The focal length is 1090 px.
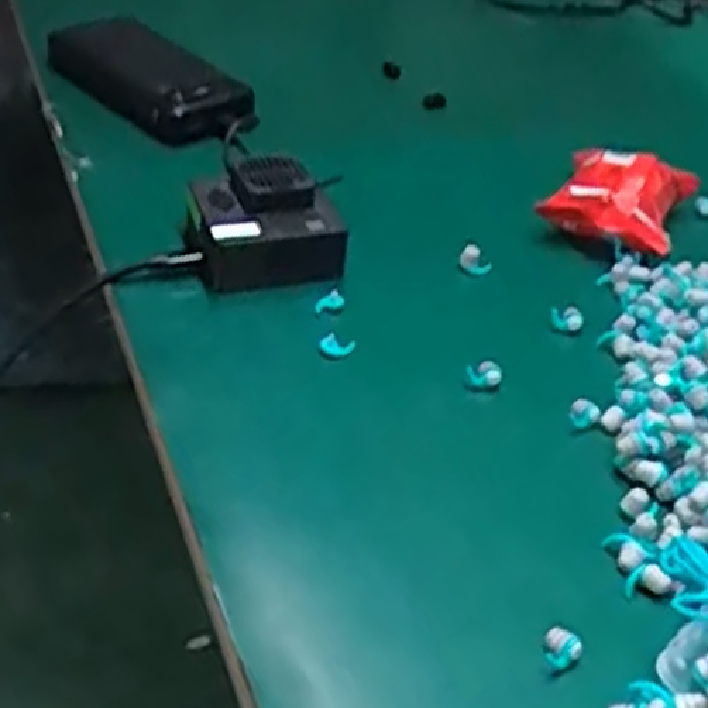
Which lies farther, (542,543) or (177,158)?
(177,158)

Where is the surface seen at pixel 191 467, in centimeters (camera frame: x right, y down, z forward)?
(-7.4, 5.2, 49.2)

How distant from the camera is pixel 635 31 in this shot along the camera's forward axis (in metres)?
1.011

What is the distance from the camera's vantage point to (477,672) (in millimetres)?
431

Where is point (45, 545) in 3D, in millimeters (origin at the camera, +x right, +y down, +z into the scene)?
(-431, 267, 1513)

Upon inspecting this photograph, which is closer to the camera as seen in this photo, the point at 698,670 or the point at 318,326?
the point at 698,670

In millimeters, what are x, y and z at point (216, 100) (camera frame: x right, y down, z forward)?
(-95, -175, 753)

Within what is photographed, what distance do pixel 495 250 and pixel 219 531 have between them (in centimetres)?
28.7

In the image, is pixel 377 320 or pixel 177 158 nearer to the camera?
pixel 377 320

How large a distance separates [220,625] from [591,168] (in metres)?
0.402

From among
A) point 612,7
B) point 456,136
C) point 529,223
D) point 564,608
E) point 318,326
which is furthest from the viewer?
point 612,7

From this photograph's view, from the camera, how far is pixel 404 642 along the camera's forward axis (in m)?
0.439

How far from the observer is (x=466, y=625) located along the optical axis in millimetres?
449

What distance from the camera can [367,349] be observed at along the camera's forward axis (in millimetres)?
580

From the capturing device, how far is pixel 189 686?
1229 mm

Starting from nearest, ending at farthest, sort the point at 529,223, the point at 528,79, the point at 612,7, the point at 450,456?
the point at 450,456 → the point at 529,223 → the point at 528,79 → the point at 612,7

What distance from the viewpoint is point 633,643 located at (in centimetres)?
44.2

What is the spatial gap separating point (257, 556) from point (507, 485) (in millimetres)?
129

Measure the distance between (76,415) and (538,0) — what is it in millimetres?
887

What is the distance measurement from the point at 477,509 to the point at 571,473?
0.172 ft

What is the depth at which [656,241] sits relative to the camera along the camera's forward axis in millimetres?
664

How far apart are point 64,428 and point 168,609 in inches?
12.06

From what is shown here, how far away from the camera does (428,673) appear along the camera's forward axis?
0.428m
